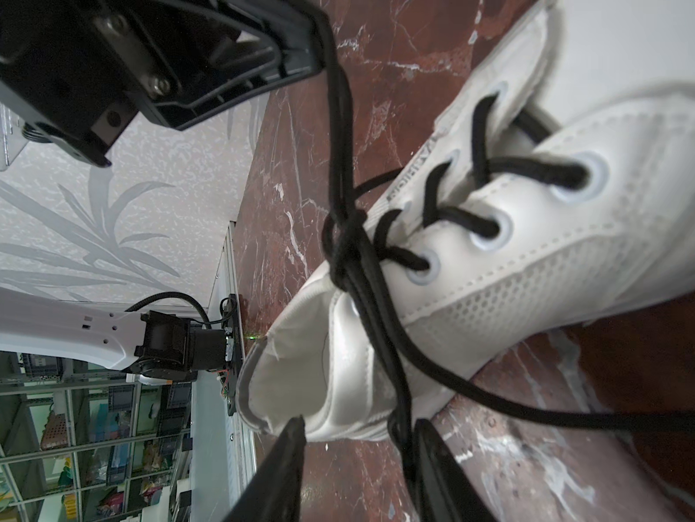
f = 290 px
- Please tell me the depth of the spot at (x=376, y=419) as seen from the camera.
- 4.0 in.
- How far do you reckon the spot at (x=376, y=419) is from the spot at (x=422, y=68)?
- 7.6 in.
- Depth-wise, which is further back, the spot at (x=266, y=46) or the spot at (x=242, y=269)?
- The spot at (x=242, y=269).
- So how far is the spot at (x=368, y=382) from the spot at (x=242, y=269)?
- 20.1 in.
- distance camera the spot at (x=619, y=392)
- 3.5 in.
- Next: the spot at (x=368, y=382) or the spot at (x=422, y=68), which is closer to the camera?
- The spot at (x=368, y=382).
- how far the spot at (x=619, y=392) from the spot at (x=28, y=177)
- 32.7 in.
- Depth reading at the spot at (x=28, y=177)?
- 21.7 in.
